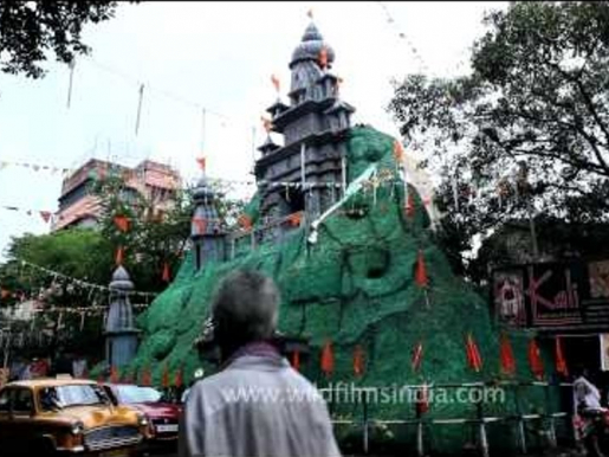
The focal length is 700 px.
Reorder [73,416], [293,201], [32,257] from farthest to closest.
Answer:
[32,257] > [293,201] > [73,416]

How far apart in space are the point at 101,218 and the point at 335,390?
20048 mm

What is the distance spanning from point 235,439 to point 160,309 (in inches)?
930

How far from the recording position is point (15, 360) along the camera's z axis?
109 feet

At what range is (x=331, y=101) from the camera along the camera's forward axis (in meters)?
26.0

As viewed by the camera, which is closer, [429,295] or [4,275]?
[429,295]

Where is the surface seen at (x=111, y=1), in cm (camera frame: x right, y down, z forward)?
(-213, -250, 776)

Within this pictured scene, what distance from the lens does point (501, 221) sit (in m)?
17.4

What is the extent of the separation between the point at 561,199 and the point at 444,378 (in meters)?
5.24

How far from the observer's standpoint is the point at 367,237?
19096mm

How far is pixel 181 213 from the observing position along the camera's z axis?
31.5 metres

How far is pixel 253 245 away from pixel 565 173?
11632 millimetres

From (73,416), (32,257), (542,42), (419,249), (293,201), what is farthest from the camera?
(32,257)

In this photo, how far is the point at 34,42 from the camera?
26.5ft

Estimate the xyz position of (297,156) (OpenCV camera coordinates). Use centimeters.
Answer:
(-26, -268, 2613)

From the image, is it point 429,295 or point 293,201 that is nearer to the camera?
point 429,295

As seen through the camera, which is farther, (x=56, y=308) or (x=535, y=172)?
(x=56, y=308)

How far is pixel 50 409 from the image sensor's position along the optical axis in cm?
1024

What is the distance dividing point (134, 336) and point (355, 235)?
10403mm

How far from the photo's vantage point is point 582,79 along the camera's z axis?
1489cm

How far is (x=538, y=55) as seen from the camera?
14640 millimetres

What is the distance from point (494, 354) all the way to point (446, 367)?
1500mm

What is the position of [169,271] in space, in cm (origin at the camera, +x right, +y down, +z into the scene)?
(-596, 191, 3102)
